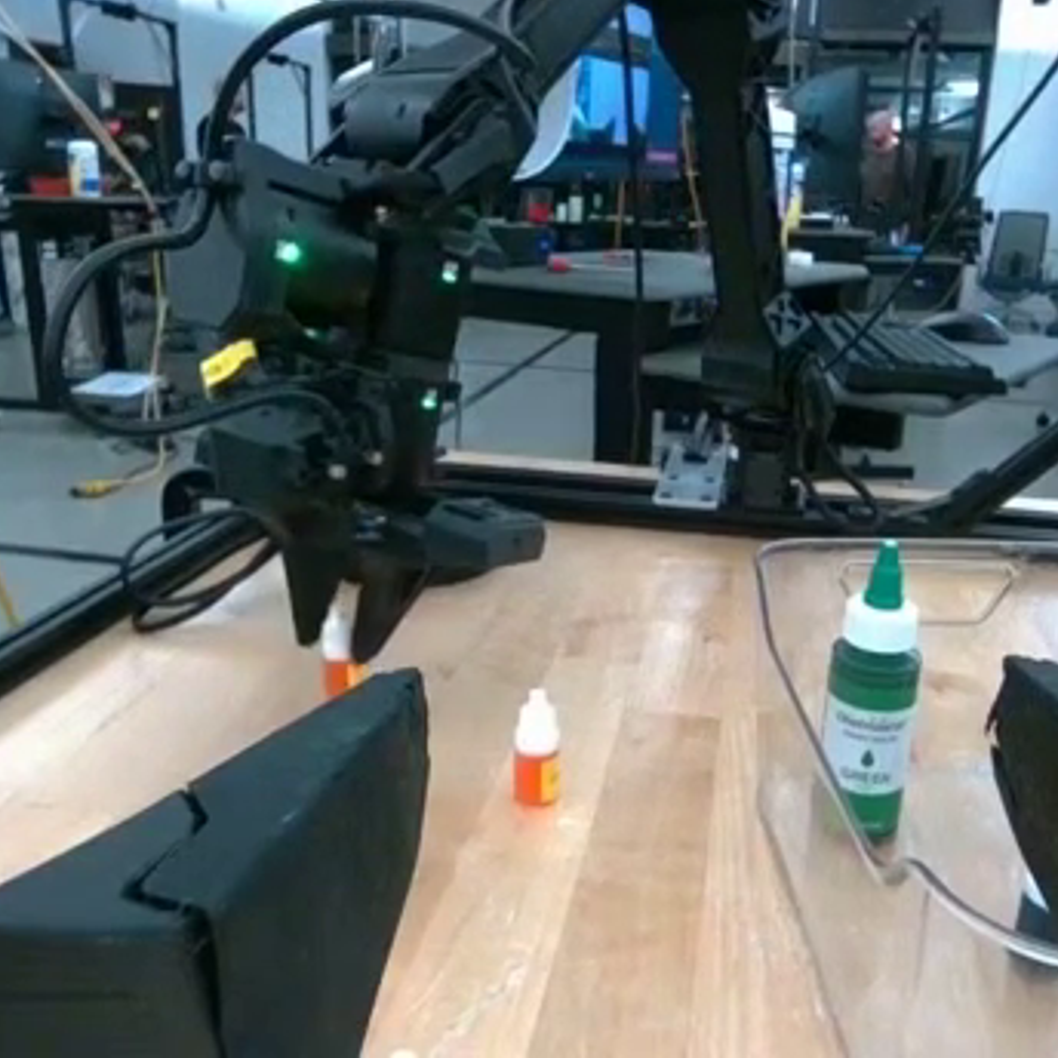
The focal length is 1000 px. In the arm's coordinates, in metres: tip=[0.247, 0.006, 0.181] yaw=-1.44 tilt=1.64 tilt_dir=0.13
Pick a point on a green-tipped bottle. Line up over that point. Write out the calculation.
Green-tipped bottle: pixel (871, 662)
Where the gripper would land: below the picture
Error right in the picture ≈ 0.096 m
Error up in the picture ≈ 0.258 m
Picture right, in the arm's axes = (cos(yaw), sin(yaw)) = (cos(-1.44), sin(-1.44)) = (0.130, -0.991)
Picture up, in the arm's axes = (-sin(yaw), cos(yaw)) = (0.991, 0.130)
Move = error right * picture right + error up * picture up = 0.096 * (0.130, -0.991) + 0.258 * (0.991, 0.130) = (0.268, -0.062) m
Goal = tip + move = (0.247, 0.006) + (0.268, -0.062) = (0.515, -0.056) m
Distance to move = sqrt(0.268^2 + (-0.062)^2) = 0.275 m
Lined up already (within 0.02 m)? 0.275 >= 0.02, so no
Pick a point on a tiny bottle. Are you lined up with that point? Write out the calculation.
Tiny bottle: pixel (536, 733)
Where the gripper would land: below the picture
Error right in the picture ≈ -0.035 m
Error up in the picture ≈ 0.288 m
Picture right, in the arm's axes = (cos(yaw), sin(yaw)) = (cos(-1.44), sin(-1.44)) = (0.130, -0.991)
Picture up, in the arm's axes = (-sin(yaw), cos(yaw)) = (0.991, 0.130)
Move = error right * picture right + error up * picture up = -0.035 * (0.130, -0.991) + 0.288 * (0.991, 0.130) = (0.281, 0.072) m
Goal = tip + move = (0.247, 0.006) + (0.281, 0.072) = (0.528, 0.078) m
Distance to move = sqrt(0.281^2 + 0.072^2) = 0.290 m
Lined up (within 0.02 m)? 0.290 >= 0.02, so no
